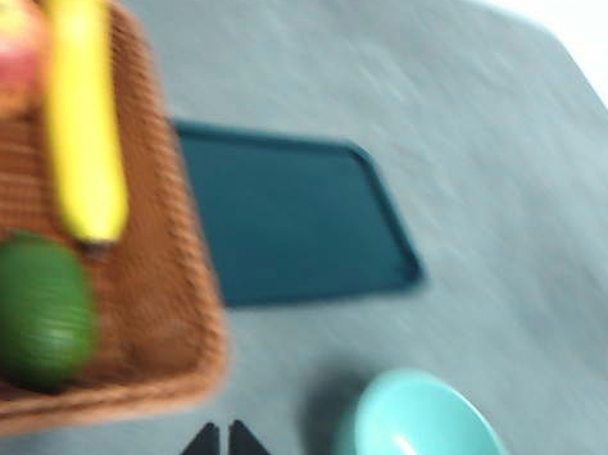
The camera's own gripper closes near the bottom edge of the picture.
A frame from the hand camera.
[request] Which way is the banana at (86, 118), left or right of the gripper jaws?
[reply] left
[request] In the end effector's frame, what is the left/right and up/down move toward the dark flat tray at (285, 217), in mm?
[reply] 48 mm right, 32 mm down
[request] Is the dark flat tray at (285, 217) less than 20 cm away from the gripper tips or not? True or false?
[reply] false
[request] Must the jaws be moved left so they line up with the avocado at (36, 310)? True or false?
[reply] true
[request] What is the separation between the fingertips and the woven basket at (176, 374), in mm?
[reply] 175 mm
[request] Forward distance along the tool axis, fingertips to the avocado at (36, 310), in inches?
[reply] 5.8 in
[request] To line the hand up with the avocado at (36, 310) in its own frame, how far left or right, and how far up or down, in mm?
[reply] 88 mm left, 29 mm down
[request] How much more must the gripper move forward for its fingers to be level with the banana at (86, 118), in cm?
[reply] 26.4 cm
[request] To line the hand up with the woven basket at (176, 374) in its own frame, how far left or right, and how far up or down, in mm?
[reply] 26 mm left, 69 mm down
